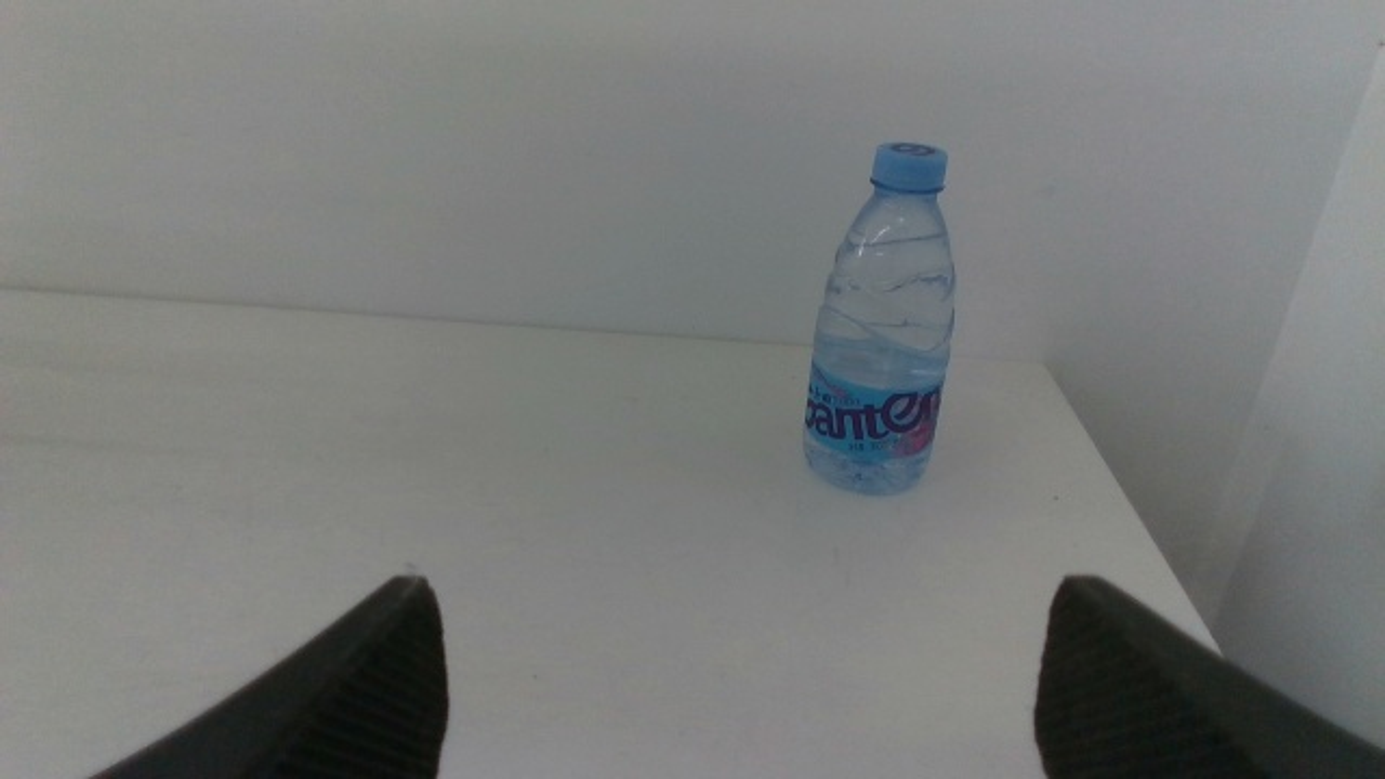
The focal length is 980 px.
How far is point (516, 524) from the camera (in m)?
0.448
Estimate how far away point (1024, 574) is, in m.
0.447
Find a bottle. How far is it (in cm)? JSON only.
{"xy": [881, 338], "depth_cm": 44.8}
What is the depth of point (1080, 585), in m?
0.112
